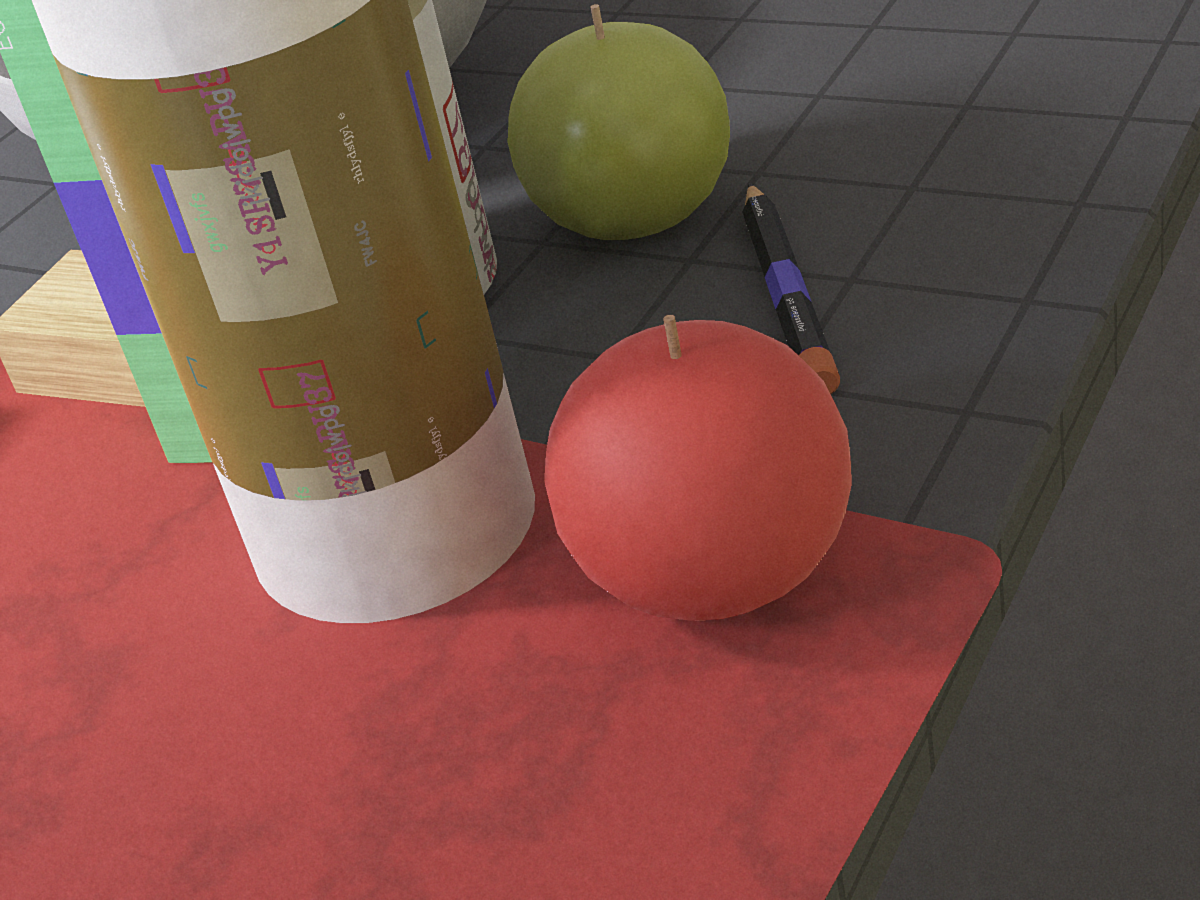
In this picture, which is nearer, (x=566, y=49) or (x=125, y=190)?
(x=125, y=190)

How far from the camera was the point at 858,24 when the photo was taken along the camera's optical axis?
0.666 meters

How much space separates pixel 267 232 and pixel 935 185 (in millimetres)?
255

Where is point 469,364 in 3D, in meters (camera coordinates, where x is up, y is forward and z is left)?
(0.020, 0.432, 0.031)

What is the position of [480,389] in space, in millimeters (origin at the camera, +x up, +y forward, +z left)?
(14, 438, 29)

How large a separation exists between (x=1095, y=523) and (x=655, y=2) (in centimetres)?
109.0

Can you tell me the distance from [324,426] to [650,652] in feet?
0.301

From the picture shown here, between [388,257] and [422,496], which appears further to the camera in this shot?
[422,496]

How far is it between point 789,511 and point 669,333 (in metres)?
0.047

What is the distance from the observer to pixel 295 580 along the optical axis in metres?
0.452

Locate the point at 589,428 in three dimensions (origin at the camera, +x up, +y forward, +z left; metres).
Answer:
(0.005, 0.403, 0.002)

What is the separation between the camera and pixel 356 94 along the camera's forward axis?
0.379m

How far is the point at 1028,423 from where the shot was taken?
0.469 m

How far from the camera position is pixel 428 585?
449 millimetres

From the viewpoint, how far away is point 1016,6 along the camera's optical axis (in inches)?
25.77

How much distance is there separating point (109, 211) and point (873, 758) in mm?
237

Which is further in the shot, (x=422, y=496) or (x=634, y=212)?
(x=634, y=212)

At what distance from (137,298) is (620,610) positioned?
0.157 metres

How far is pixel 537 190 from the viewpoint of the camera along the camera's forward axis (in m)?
0.553

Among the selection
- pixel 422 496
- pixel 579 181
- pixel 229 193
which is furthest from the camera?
pixel 579 181

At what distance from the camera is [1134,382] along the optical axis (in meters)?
1.834

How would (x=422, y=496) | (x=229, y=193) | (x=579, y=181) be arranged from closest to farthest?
(x=229, y=193)
(x=422, y=496)
(x=579, y=181)

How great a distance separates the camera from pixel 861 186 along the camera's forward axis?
57.6 centimetres
